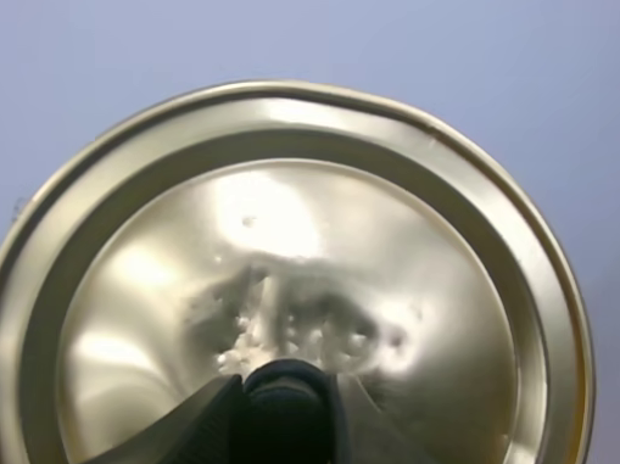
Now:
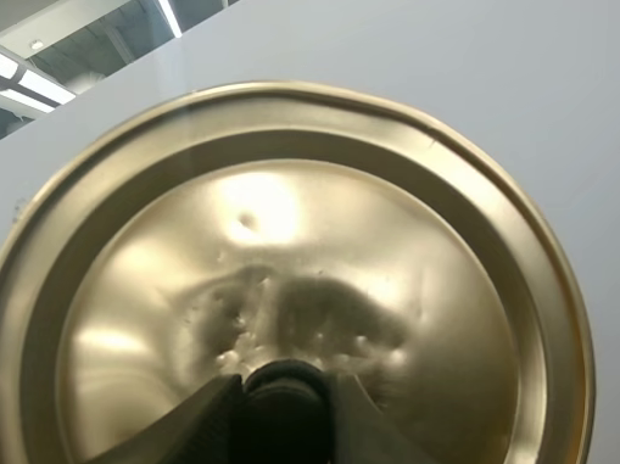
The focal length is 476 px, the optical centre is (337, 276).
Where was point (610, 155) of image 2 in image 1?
[569, 44]
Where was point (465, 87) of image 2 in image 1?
out of view
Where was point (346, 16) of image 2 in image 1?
out of view
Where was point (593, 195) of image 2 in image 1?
[547, 89]
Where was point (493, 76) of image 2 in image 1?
out of view
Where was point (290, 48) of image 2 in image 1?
out of view
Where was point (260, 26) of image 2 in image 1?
out of view
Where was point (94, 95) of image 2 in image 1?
out of view
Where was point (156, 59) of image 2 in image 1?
out of view
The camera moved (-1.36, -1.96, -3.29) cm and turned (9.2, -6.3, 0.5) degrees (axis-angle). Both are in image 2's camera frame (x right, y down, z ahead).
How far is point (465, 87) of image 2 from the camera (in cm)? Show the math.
Match in image 1: out of view, so can't triangulate
Depth by eye ~ 39.3 cm
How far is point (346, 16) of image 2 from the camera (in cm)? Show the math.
Match in image 1: out of view, so can't triangulate
Depth by eye ~ 38.8 cm
